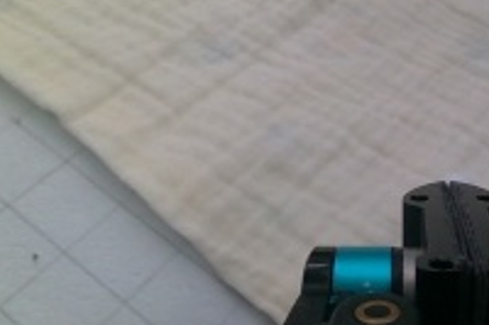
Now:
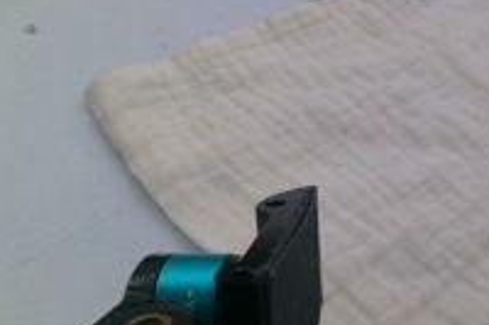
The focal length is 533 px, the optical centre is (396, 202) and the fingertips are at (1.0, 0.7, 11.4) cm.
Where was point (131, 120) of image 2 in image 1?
out of view
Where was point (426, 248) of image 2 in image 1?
[222, 37]
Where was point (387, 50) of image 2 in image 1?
out of view
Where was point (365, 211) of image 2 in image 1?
[157, 12]
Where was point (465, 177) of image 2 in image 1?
out of view
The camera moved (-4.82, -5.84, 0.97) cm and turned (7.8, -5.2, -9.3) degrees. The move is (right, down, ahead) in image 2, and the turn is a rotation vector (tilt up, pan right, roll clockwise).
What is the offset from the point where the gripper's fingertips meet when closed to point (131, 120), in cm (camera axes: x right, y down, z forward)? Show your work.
Same point in image 1: out of view, so can't triangulate
Depth by eye: about 21.1 cm
Right of the camera = (x - centre x) * depth / focal length = (131 - 396) * 21.1 / 533 = -10.5 cm
Down from the camera = (y - centre y) * depth / focal length = (120 - 202) * 21.1 / 533 = -3.2 cm
From the fingertips = (right, down, depth) - fingertips = (-10.5, -3.2, 21.1) - (1.0, 0.7, 11.4) = (-11.5, -3.9, 9.7) cm
Between the fingers? no
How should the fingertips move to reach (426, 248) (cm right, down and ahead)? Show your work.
Same point in image 1: (222, 37)
Lens distortion: small
Without the rotation = (222, 37) rotated by (-7.8, 5.2, 9.3) degrees = (300, 96)
Shift in y = 96 - 248 = -152 px
Pixels from centre = 96 - 202 = -106 px
Depth = (focal length * move down - pixels from centre * move ahead) / shift = (533 * (-5.84) - (-106) * 0.97) / (-152) = (-3112.72 - (-102.82)) / (-152) = -3009.9 / (-152) = 19.8 cm
Right of the camera = (x - centre x) * depth / focal length = (426 - 396) * 19.8 / 533 = 1.1 cm
Down from the camera = (y - centre y) * depth / focal length = (248 - 202) * 19.8 / 533 = 1.7 cm
From the fingertips = (right, down, depth) - fingertips = (1.1, 1.7, 19.8) - (1.0, 0.7, 11.4) = (0.1, 1.0, 8.4) cm
Between the fingers? no
